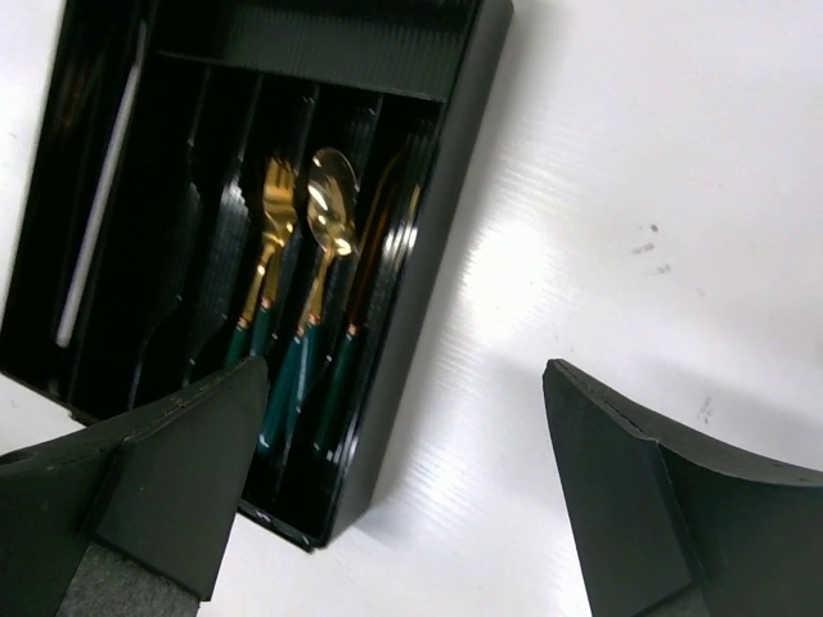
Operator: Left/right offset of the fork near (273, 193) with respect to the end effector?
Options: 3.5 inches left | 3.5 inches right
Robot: 3.5 inches left
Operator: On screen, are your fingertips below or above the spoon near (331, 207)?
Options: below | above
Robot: below
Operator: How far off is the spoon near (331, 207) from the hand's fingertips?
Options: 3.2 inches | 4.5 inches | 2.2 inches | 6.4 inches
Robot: 6.4 inches
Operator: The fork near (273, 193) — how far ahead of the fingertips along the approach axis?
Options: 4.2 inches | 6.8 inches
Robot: 6.8 inches
